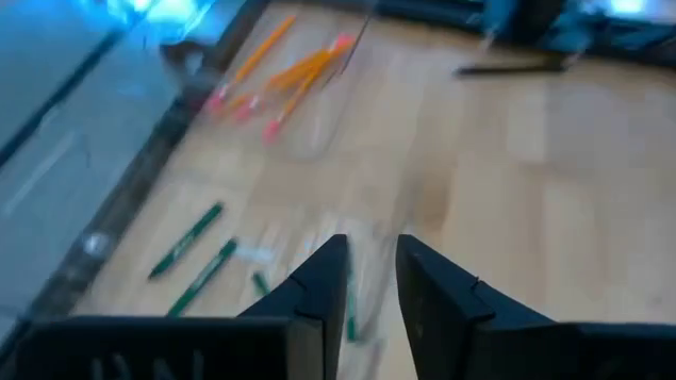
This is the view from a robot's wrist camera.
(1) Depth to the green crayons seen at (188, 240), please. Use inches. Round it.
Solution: 12 in
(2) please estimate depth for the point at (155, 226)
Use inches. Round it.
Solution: 13 in
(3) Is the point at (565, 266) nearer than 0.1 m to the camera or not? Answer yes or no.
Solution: no
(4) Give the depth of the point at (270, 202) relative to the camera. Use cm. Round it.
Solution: 34 cm
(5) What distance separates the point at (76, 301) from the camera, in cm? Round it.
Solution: 29 cm
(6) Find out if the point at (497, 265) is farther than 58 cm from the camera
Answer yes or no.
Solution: no
